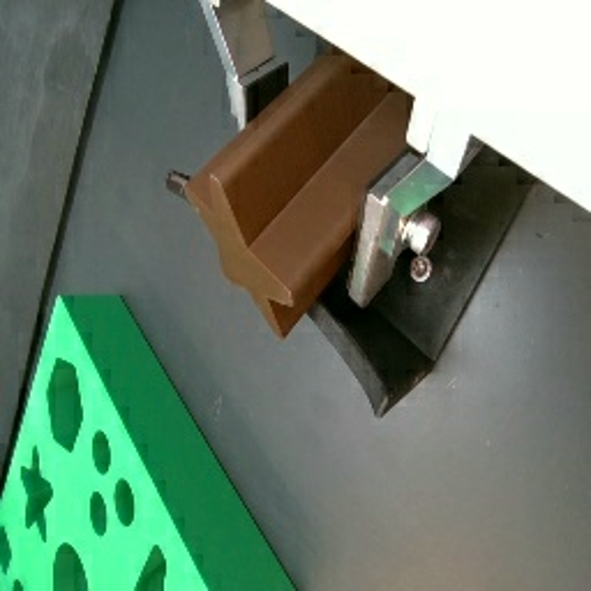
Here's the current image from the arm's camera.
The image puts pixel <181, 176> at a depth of 0.164 m.
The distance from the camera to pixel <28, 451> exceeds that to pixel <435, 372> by 0.121 m.
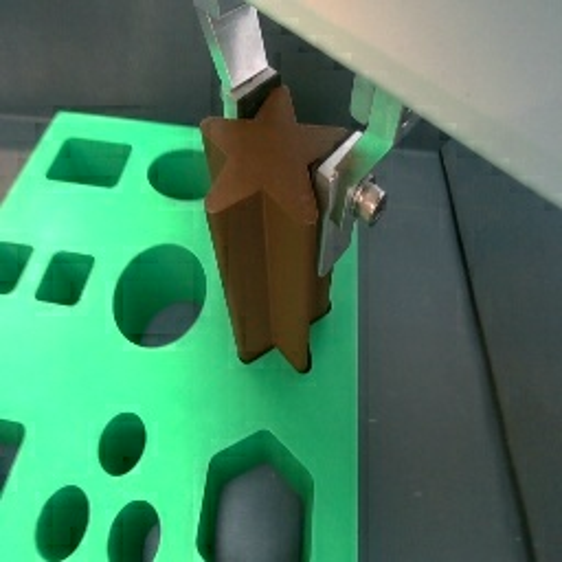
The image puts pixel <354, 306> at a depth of 0.192 m.
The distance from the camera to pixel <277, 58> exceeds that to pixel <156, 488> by 0.145 m.
